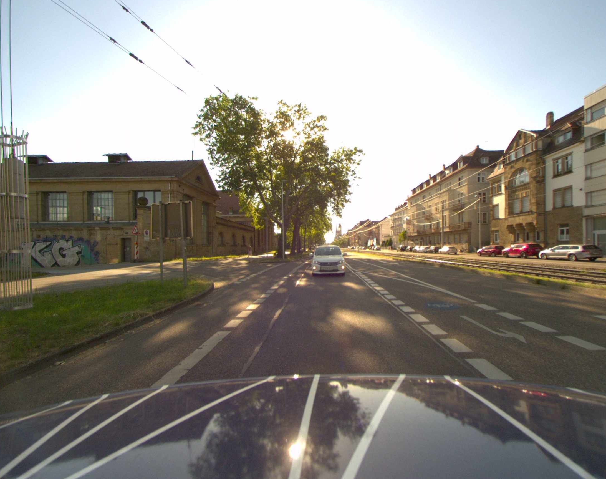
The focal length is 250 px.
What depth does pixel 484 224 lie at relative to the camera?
143 ft

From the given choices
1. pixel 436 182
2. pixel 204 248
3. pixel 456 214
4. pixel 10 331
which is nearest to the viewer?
pixel 10 331

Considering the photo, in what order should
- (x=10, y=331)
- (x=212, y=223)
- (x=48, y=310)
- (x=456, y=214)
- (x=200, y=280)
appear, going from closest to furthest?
1. (x=10, y=331)
2. (x=48, y=310)
3. (x=200, y=280)
4. (x=212, y=223)
5. (x=456, y=214)

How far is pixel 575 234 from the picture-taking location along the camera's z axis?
24810 millimetres

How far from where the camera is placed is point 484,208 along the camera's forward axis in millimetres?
43801

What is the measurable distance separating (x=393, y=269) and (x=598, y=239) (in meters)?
24.7

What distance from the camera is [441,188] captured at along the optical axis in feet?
179

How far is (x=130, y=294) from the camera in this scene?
7986mm

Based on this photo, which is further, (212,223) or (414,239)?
(414,239)

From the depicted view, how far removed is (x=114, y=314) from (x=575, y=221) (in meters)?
38.0

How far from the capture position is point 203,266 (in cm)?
1855

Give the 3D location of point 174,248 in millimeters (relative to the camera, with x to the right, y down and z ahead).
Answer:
(-12166, 939, 25014)

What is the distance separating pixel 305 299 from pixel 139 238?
18.6 metres

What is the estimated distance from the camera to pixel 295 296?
8166 millimetres

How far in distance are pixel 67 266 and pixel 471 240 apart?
178 feet

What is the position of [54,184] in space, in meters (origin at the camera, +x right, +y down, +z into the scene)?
(-23.77, -5.18, 26.06)

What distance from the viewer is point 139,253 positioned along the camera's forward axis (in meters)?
20.8

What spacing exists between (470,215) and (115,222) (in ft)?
170

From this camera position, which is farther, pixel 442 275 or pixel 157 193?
pixel 157 193

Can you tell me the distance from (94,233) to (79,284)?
46.5 feet

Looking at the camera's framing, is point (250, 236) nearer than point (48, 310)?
No

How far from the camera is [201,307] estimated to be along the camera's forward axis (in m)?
7.37

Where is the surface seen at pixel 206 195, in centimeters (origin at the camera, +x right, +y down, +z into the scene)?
(-1149, -523, 3143)
